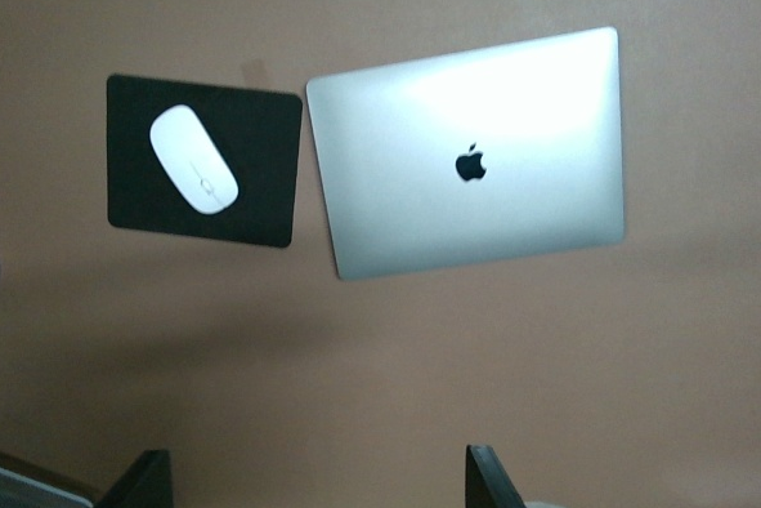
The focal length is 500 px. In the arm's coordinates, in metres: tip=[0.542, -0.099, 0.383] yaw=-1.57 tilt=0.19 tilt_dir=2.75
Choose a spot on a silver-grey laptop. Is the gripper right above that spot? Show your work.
Silver-grey laptop: pixel (479, 155)
Where the gripper would land: (369, 233)
Error right in the picture ≈ 0.113 m
Error up in the picture ≈ 0.079 m
Picture right, in the arm's axes = (cos(yaw), sin(yaw)) = (cos(-1.57), sin(-1.57)) = (0.001, -1.000)
Picture up, in the arm's axes = (-sin(yaw), cos(yaw)) = (1.000, 0.001)
Move = error right * picture right + error up * picture up = 0.113 * (0.001, -1.000) + 0.079 * (1.000, 0.001) = (0.079, -0.113) m
New position = tip + move = (0.542, -0.099) + (0.079, -0.113) = (0.621, -0.212) m
Length of the move = sqrt(0.079^2 + (-0.113)^2) = 0.138 m
Lined up (within 0.02 m)? 0.138 >= 0.02, so no
